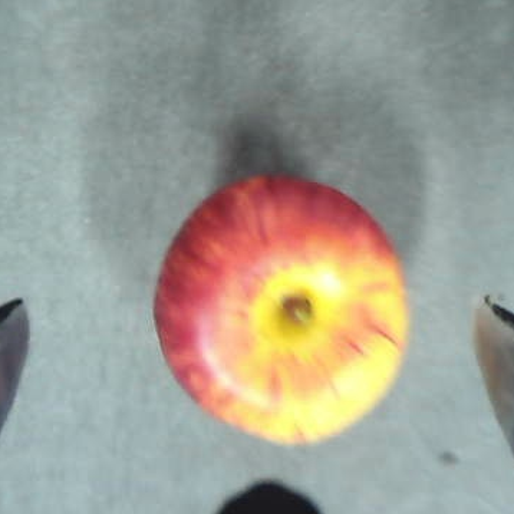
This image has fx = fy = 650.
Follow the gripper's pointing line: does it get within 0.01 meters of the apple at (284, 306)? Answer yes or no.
No.
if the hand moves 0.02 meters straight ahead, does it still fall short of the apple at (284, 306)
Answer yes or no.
Yes.
